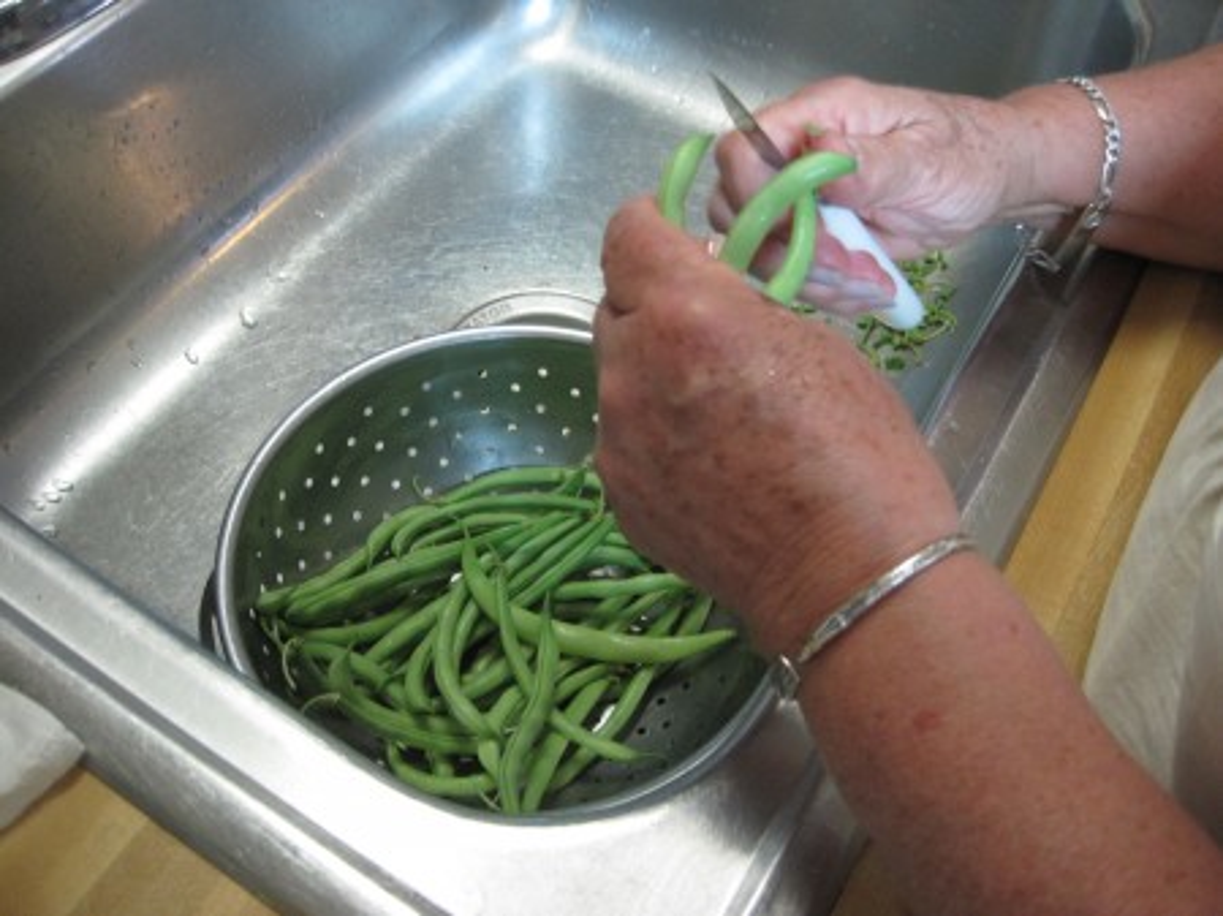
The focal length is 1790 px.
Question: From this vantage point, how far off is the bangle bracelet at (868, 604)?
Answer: 55.1 centimeters, roughly.

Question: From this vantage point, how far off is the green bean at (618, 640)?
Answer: 72.8 centimeters, roughly.

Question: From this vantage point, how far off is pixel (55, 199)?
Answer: 84.4 centimeters, roughly.

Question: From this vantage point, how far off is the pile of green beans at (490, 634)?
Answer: 76.1 centimeters, roughly.

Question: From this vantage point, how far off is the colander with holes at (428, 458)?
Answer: 84.7 centimeters, roughly.

